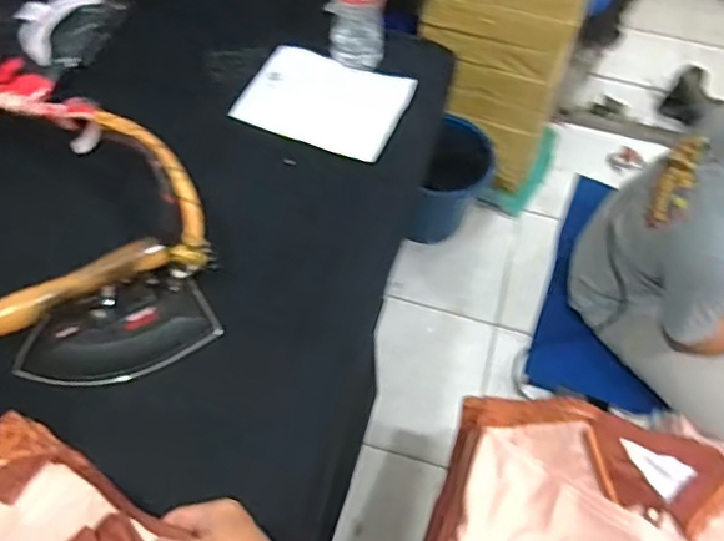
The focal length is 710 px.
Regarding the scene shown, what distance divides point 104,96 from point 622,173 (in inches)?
56.86

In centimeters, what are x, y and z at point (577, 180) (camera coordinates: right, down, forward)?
(60.9, -25.5, 197.8)

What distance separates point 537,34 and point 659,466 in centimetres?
100.7

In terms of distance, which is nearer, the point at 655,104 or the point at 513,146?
the point at 513,146

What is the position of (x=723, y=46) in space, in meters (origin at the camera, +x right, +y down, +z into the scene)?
(1.215, -0.752, 2.345)

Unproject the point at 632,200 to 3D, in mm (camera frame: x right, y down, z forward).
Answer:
(577, -150, 1491)

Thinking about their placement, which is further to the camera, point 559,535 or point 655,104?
point 655,104

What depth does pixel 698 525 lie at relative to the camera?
0.963m

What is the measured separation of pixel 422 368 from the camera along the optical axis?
163.4 centimetres

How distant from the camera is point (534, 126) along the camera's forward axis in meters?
1.767

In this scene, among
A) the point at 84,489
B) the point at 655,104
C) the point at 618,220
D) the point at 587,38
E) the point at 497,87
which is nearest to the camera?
the point at 84,489

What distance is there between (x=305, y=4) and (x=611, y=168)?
3.726ft

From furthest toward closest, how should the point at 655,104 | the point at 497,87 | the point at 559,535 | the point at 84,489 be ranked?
the point at 655,104 → the point at 497,87 → the point at 559,535 → the point at 84,489

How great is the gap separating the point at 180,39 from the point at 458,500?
2.677 ft

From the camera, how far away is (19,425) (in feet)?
2.278

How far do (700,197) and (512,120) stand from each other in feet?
1.846

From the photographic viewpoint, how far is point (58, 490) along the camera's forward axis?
64.4cm

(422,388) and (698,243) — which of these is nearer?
(698,243)

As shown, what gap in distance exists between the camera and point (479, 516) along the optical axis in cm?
98.2

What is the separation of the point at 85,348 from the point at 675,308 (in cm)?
110.3

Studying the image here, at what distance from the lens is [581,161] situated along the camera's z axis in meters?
2.003

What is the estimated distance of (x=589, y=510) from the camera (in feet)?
3.148

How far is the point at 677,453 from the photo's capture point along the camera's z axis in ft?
3.235
